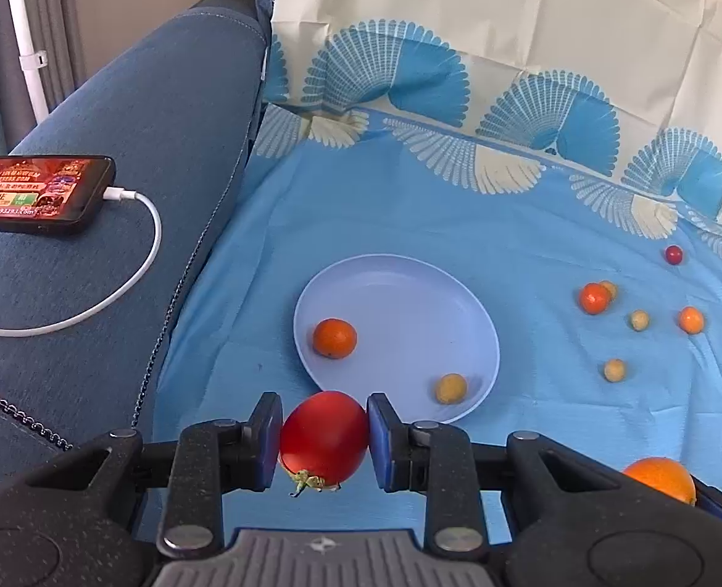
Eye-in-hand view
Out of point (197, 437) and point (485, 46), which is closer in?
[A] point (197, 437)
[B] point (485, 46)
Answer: [A] point (197, 437)
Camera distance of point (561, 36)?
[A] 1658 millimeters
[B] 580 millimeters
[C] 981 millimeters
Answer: [B] 580 millimeters
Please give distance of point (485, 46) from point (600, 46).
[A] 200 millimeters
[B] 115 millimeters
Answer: [A] 200 millimeters
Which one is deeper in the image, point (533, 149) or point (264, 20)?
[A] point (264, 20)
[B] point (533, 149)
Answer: [B] point (533, 149)
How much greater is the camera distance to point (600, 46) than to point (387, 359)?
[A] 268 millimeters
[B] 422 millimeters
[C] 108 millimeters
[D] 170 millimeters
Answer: [D] 170 millimeters
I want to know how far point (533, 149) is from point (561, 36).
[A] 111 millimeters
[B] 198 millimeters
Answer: [B] 198 millimeters
